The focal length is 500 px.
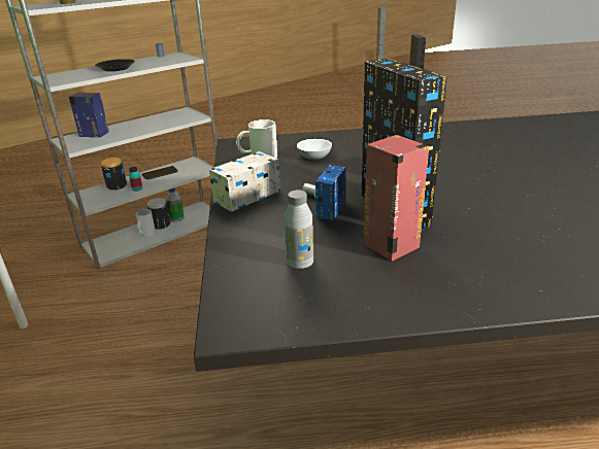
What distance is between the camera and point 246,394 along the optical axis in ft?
4.667

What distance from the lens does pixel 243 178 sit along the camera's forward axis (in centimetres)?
103.7

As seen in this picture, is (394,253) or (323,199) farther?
(323,199)

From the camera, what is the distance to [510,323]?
719 mm

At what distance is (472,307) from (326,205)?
0.353m

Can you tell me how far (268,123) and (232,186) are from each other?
1.079ft

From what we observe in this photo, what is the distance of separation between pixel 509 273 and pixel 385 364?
2.521 ft

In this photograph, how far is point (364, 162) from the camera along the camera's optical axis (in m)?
1.042

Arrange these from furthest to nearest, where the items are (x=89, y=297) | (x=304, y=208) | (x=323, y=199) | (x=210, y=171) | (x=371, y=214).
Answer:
(x=89, y=297)
(x=210, y=171)
(x=323, y=199)
(x=371, y=214)
(x=304, y=208)

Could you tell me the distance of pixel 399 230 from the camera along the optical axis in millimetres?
844

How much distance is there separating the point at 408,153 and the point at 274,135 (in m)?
0.549

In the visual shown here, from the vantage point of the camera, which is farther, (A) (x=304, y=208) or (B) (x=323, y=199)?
(B) (x=323, y=199)

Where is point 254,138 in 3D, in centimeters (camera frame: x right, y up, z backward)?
(-11.5, 21.8, -125.0)

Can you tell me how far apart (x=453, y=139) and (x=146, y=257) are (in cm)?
132.3

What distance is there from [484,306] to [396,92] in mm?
392

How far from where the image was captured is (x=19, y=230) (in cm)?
231.1

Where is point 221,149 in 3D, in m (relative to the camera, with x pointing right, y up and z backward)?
(-0.217, 0.207, -1.365)

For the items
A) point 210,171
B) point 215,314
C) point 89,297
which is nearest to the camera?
point 215,314

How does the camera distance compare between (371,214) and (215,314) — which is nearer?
(215,314)

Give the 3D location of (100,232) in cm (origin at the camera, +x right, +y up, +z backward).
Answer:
(-91.4, -3.6, -226.6)

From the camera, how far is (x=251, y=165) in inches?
41.75

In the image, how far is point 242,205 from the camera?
3.483ft

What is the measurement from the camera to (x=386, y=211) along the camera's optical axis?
0.835 m
